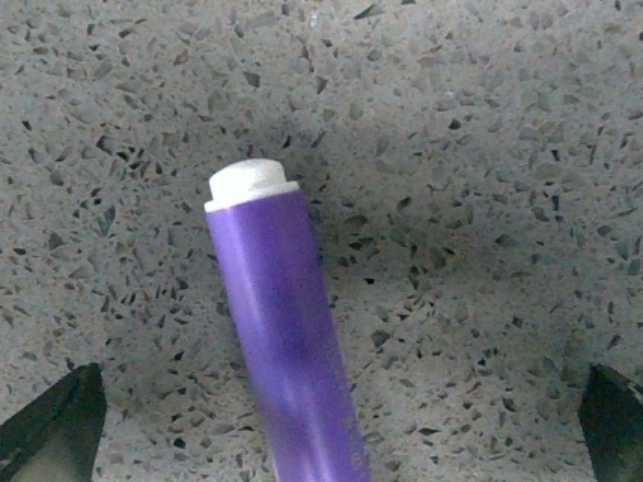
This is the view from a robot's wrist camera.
- Tell me the gap between the fingertips and the purple pen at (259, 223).
(a) 0.01 meters (b) 0.02 meters (c) 0.06 meters (d) 0.03 meters
- (d) 0.03 meters
